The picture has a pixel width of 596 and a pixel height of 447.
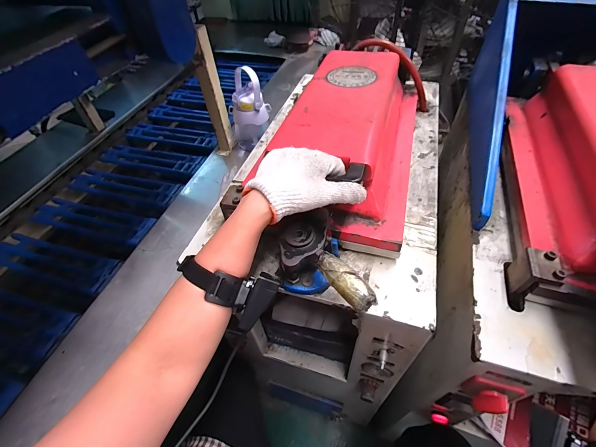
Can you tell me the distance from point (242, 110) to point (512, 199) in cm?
67.9

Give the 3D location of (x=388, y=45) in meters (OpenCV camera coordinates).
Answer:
(0.216, -0.424, 0.706)

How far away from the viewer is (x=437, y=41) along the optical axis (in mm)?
1688

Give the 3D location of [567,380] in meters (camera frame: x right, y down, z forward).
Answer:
(0.309, 0.180, 0.340)

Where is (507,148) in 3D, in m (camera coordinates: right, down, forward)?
(0.407, -0.145, 0.576)

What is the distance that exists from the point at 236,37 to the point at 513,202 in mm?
1961

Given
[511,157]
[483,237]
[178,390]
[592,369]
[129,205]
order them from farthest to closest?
[129,205] → [511,157] → [483,237] → [592,369] → [178,390]

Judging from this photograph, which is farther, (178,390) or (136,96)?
(136,96)

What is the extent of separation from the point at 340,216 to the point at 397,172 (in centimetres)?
14.8

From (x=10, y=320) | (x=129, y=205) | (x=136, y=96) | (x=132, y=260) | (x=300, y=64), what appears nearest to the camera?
(x=132, y=260)

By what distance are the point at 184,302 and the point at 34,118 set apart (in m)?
0.386

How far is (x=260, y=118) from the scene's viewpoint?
33.88 inches

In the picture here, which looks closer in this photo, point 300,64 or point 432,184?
point 432,184

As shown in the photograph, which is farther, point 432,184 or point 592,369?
point 432,184

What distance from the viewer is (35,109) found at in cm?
44.7

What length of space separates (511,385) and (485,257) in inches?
6.80

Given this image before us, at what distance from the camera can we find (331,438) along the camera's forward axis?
1.017m

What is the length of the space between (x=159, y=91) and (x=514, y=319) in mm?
1434

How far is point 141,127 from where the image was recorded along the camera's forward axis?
3.656 feet

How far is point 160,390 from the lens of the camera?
291 millimetres

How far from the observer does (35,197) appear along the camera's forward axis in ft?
2.880

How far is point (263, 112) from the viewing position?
85.7 cm

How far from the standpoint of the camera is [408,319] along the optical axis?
0.399 meters
